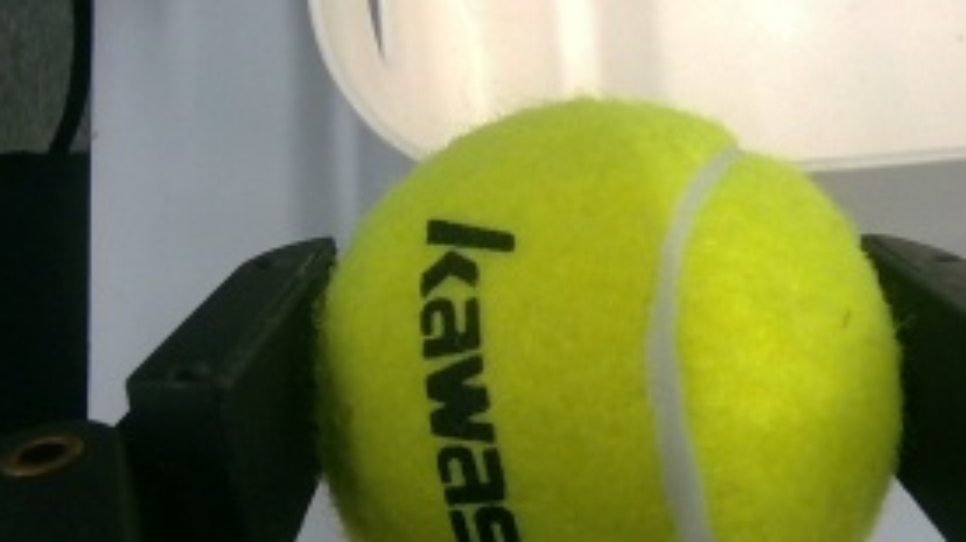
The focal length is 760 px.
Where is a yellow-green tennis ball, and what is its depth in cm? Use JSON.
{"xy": [610, 351], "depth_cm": 7.0}
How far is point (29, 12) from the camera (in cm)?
100.9
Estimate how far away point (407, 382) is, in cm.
7.6
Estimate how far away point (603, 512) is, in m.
0.07
